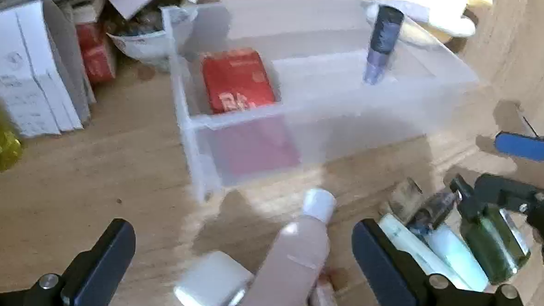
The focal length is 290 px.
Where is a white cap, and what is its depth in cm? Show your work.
Position in the image: (319, 202)
Endpoints: (304, 197), (333, 210)
Apparent size = √((333 - 304)² + (210 - 197)²) = 32 px
Actual size ≈ 2.0 cm
Distance from the camera = focal length · actual size / apparent size = 290 · 2.0 / 32 = 18.1 cm
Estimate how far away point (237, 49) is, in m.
0.271
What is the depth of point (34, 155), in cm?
22.2
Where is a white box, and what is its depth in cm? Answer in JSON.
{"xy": [312, 44], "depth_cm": 31.4}
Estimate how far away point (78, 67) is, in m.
0.232
